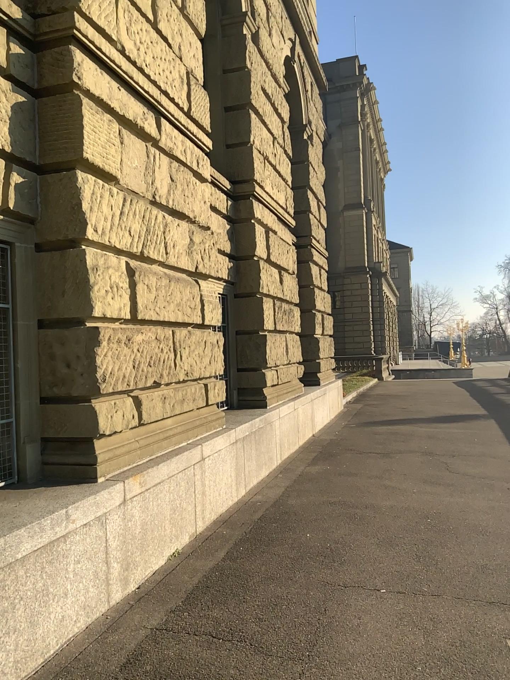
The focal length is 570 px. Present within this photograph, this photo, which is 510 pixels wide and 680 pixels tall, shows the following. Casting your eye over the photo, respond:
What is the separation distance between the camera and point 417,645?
291cm

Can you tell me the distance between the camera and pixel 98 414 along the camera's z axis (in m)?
3.67

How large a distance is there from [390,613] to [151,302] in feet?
8.73

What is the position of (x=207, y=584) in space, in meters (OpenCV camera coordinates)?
(-0.30, 1.62, 3.65)

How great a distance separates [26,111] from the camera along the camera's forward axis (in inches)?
143

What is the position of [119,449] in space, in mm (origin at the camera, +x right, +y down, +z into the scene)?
(-921, 797, 3875)

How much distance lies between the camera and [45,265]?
12.0ft

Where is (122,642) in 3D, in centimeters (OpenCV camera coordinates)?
(-69, 162, 294)

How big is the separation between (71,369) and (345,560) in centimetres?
231

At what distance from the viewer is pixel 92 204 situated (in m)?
3.80

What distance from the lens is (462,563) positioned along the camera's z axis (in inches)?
154

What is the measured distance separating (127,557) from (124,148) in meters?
2.93

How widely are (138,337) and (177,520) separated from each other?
4.58 feet

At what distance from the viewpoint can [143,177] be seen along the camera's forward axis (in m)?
4.51

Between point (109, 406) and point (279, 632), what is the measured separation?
173cm

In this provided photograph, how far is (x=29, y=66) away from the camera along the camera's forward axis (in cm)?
366

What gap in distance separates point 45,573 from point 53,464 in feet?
3.15

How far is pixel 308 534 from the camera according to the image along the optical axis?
4535mm
